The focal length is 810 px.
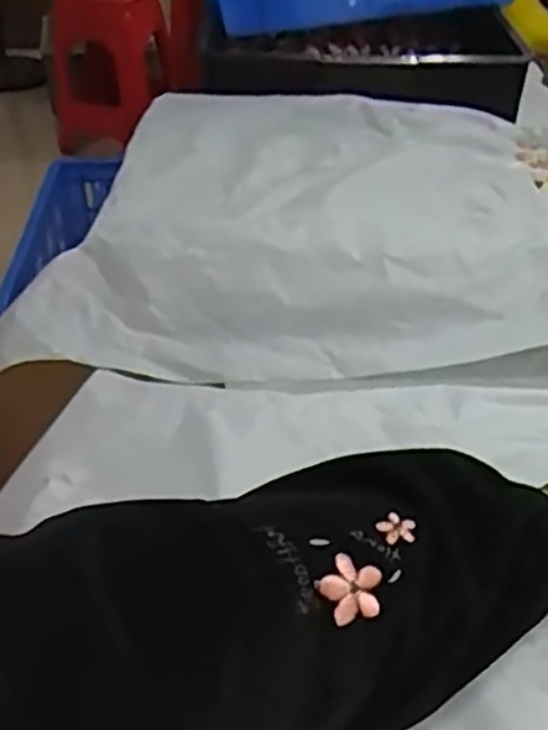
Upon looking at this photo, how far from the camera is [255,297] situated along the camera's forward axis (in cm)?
58.2

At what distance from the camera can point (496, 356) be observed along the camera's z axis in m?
0.566

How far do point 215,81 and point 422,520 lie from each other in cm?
63.9

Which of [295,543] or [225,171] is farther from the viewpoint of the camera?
[225,171]

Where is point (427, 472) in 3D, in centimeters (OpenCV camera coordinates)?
(6.4, 4.4, 32.9)

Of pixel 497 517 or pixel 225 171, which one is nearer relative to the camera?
pixel 497 517

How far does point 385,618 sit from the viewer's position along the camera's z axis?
283mm

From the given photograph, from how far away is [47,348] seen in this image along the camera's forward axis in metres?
0.545

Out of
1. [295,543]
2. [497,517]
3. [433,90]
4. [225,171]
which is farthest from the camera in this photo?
[433,90]

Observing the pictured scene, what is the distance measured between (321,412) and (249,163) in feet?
0.945

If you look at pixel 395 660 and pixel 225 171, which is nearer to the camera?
pixel 395 660

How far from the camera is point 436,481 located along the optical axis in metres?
0.326

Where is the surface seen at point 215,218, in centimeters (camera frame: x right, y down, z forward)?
(-4.2, -10.6, 60.3)

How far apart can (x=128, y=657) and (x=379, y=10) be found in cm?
94.0

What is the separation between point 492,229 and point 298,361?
182mm

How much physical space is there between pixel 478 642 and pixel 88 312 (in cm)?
37.3

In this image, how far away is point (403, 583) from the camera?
0.288 meters

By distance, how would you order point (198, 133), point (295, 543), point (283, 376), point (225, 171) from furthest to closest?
point (198, 133), point (225, 171), point (283, 376), point (295, 543)

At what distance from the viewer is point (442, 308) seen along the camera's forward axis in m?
0.578

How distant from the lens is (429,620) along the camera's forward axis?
293 mm

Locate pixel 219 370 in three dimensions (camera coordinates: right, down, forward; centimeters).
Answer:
(-3.7, 0.4, 56.5)

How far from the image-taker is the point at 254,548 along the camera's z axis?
269 mm

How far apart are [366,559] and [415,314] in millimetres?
320
